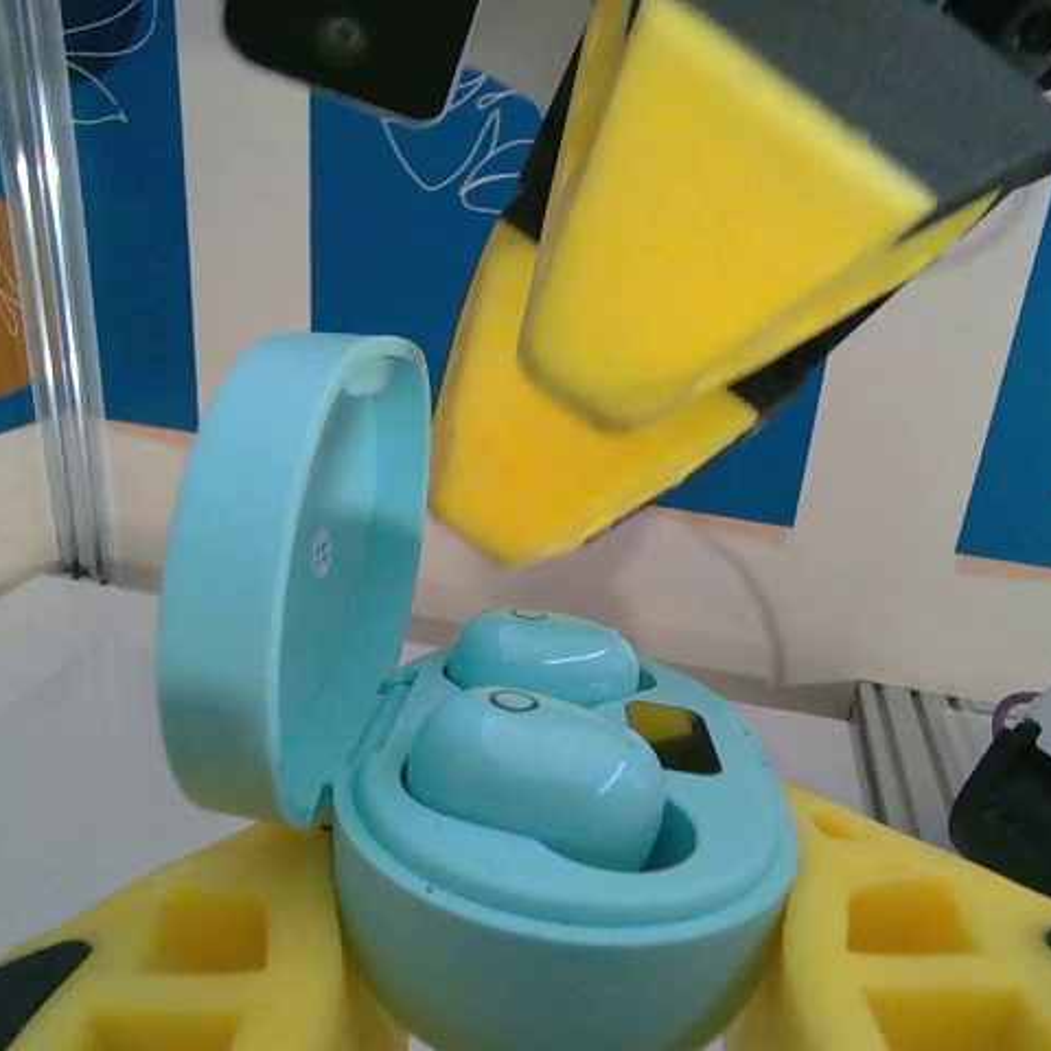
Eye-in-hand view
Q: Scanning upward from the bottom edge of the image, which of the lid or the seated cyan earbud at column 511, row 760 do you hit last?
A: The lid
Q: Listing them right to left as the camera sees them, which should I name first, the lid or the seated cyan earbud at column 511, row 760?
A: The seated cyan earbud
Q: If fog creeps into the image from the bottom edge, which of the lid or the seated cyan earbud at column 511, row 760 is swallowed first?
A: The seated cyan earbud
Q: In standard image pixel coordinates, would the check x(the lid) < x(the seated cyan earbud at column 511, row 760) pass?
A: Yes
